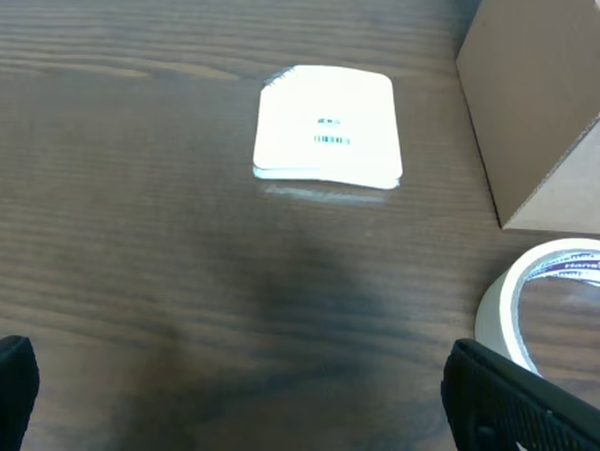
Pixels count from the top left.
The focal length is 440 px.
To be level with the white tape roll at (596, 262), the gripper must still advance 3.6 in.
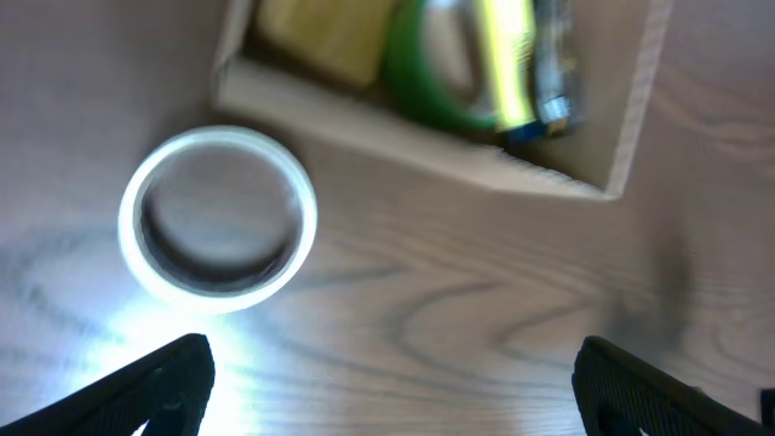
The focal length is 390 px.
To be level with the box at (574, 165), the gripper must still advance 5.3 in.
